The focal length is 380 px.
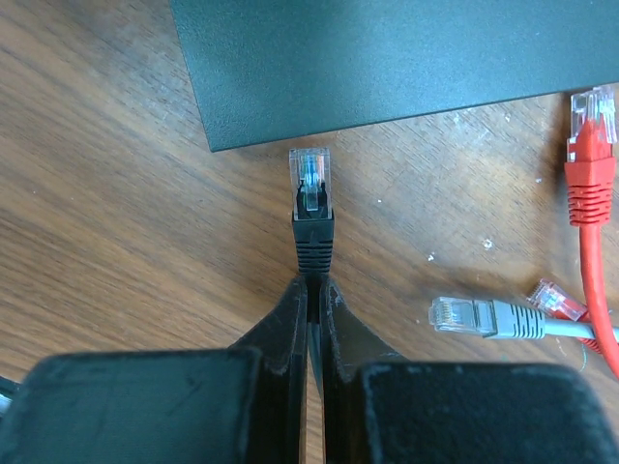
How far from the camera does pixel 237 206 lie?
137mm

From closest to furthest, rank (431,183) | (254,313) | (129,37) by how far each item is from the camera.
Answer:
(129,37) < (431,183) < (254,313)

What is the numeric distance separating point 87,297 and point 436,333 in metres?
0.145

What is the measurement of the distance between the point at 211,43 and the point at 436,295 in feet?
0.399

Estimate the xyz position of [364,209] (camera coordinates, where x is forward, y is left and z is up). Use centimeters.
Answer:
(13.8, -1.7, 1.0)

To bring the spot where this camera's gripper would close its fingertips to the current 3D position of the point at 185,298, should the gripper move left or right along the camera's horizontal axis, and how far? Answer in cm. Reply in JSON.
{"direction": "left", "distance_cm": 5.2}

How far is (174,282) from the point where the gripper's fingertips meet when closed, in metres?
0.055

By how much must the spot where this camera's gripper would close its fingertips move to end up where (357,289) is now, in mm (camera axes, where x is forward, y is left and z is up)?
(4, -17, -3)

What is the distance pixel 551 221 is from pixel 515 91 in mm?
66

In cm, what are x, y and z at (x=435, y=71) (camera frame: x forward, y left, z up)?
(9.5, -3.0, 4.2)

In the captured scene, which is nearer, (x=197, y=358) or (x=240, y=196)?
(x=197, y=358)

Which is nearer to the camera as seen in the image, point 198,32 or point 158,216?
point 198,32

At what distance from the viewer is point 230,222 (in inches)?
5.48

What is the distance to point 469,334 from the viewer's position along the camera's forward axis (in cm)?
16.5

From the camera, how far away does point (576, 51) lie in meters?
0.094

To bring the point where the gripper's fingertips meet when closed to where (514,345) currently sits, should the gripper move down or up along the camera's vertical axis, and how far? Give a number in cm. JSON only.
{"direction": "down", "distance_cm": 3.0}

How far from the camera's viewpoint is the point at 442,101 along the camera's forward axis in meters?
0.098

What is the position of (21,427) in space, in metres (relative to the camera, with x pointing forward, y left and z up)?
(0.030, 0.023, -0.015)

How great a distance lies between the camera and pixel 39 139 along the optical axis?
0.125 m

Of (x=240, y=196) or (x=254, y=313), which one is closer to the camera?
(x=240, y=196)

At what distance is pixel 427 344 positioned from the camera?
16.6 cm

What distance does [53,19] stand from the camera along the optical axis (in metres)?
0.110

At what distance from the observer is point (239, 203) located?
13.6 cm

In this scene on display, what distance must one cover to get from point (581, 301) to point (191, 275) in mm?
161

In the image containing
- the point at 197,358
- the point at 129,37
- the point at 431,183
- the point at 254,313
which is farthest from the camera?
the point at 254,313

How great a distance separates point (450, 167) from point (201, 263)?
0.322ft

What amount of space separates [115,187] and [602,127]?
160 millimetres
